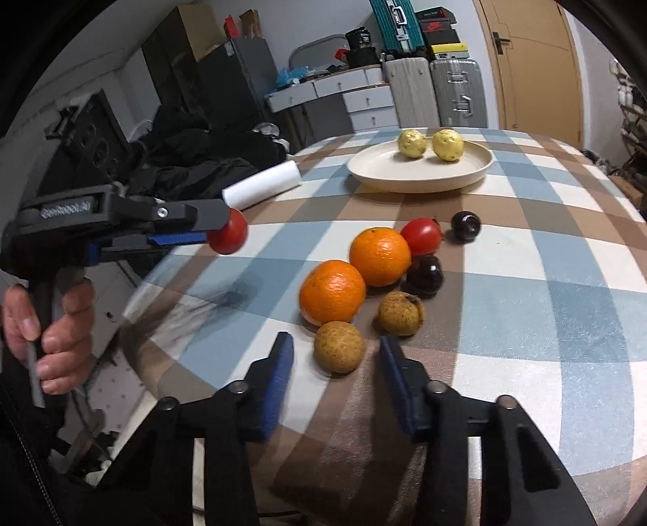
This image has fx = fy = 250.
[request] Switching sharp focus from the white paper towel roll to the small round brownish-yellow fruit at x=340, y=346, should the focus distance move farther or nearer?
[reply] nearer
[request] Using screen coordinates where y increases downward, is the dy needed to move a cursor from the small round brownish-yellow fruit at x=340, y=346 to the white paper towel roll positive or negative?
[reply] negative
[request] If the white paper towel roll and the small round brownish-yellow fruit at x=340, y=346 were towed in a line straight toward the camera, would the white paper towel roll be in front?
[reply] no
